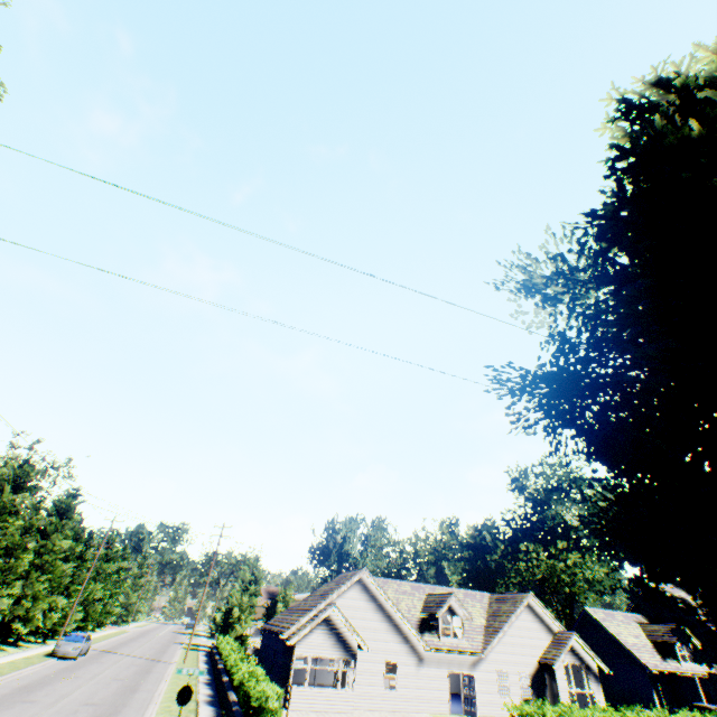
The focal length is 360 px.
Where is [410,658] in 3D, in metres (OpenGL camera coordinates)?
(3.66, -21.07, -25.20)

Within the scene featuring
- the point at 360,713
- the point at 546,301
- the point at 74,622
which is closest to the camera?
the point at 546,301

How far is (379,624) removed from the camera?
84.2 ft

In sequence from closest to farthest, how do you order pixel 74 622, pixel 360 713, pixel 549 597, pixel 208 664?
pixel 360 713, pixel 208 664, pixel 74 622, pixel 549 597

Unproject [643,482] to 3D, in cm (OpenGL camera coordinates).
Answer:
(611, -265, -768)

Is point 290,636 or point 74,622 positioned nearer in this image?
point 290,636

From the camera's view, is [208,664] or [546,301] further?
[208,664]

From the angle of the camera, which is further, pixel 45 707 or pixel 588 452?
pixel 45 707

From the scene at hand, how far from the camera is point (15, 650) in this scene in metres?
30.1

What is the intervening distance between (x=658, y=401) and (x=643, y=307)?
271cm

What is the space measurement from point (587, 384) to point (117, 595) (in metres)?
74.0

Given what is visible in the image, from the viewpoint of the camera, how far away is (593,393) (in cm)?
689

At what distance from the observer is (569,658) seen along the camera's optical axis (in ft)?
91.4

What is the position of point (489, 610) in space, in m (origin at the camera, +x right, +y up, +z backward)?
(11.55, -22.25, -31.72)

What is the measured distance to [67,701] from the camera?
17750 mm

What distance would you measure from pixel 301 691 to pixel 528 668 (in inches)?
705

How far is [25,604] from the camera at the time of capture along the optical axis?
1121 inches

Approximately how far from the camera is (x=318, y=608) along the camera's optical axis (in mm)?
24578

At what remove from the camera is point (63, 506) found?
3300 cm

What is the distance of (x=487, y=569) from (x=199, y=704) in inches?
2293

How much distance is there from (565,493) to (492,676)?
164 feet

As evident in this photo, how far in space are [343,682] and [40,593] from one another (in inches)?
1004

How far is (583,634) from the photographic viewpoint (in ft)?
121
